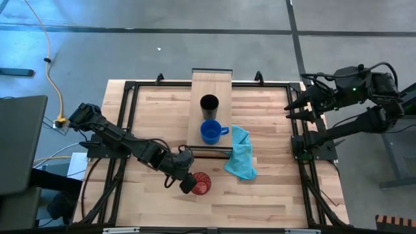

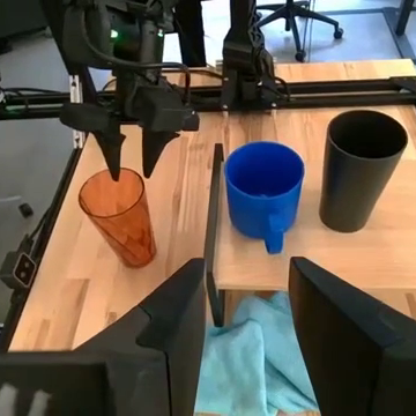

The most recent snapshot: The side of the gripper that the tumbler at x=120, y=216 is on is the left.
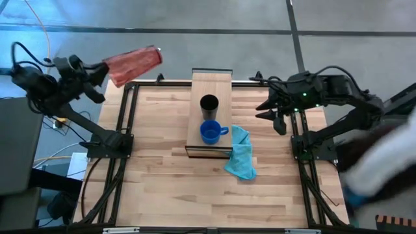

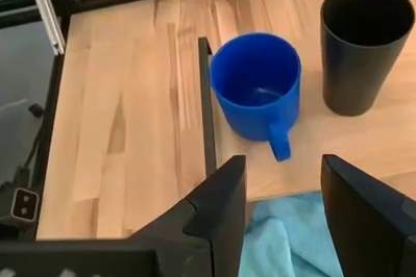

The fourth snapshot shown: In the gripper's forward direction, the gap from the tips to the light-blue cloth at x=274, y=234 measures 24.6 centimetres.
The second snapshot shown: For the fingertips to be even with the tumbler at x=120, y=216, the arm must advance 36.5 centimetres.
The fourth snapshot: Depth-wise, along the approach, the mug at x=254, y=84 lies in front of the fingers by 27.8 centimetres.
